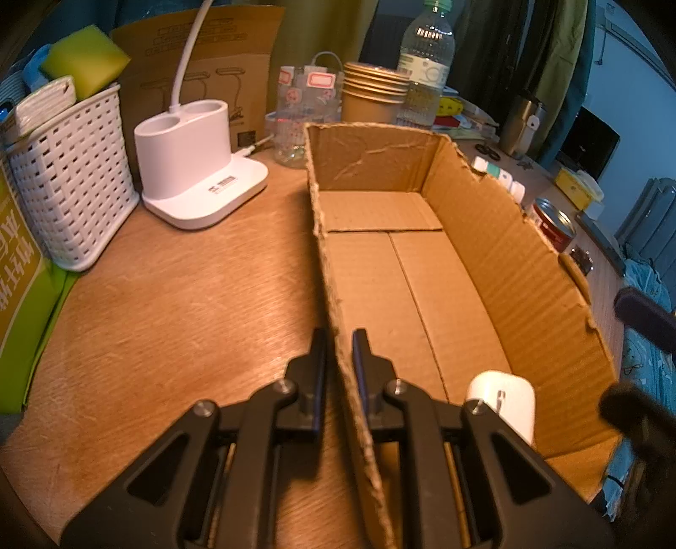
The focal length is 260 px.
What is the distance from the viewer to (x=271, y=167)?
0.24 metres

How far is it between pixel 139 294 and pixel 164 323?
0.103 feet

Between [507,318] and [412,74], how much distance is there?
266mm

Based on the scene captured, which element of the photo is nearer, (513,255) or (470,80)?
(513,255)

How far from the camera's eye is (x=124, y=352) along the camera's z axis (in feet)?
0.35

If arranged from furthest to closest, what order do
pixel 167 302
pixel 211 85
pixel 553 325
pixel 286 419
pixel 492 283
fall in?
pixel 211 85, pixel 492 283, pixel 167 302, pixel 553 325, pixel 286 419

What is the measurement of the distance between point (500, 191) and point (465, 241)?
0.05m

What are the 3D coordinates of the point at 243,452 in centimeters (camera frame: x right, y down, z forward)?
(-2.2, 4.4, 5.0)

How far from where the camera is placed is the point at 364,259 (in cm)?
17.6

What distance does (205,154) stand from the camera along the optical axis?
0.598 feet

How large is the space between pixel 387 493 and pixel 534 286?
5.39 inches

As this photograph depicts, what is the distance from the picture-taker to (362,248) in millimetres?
183

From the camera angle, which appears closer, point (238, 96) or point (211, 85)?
point (211, 85)

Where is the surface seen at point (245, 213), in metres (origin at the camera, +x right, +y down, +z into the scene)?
(-0.069, -0.047, 0.191)

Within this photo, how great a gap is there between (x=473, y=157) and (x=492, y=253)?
1.038 feet

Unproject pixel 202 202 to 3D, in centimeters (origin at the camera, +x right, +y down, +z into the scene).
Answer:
(-10.2, -5.5, 17.7)

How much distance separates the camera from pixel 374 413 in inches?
2.75

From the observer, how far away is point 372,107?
222 mm

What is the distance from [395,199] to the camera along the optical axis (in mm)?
223

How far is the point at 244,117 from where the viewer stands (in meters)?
0.23

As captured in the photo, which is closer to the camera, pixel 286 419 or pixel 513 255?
pixel 286 419

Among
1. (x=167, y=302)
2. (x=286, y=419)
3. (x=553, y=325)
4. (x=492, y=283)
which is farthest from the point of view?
(x=492, y=283)

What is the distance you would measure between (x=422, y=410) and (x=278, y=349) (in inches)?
3.32
